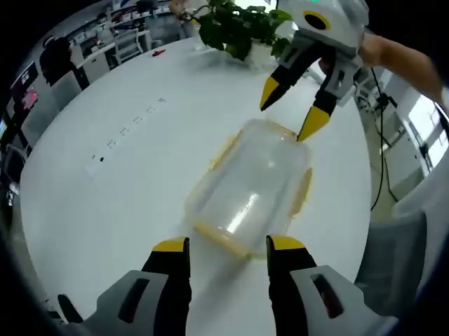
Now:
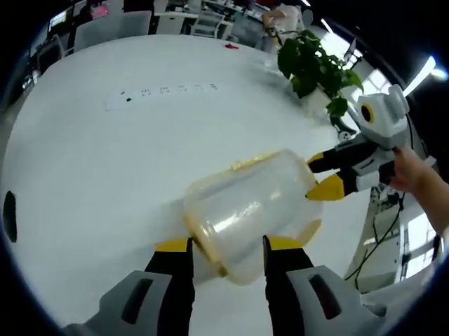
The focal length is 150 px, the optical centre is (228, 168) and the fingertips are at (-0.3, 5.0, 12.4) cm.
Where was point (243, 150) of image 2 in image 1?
[215, 140]
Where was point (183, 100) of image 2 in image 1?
[144, 129]
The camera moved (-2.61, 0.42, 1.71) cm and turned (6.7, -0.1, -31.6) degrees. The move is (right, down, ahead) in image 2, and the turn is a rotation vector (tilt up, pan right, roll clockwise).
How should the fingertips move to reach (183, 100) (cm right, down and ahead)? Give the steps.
Same point in image 1: (144, 129)
Lens distortion: too large to triangulate
Estimated depth ≈ 27.4 cm
Right of the camera ≈ -9.2 cm
Down from the camera ≈ -14.0 cm
Offset = (right, down, depth) - fingertips = (-9.2, -14.0, 27.4) - (-0.3, 5.0, 12.4) = (-8.9, -19.0, 15.0) cm
Between the fingers? no
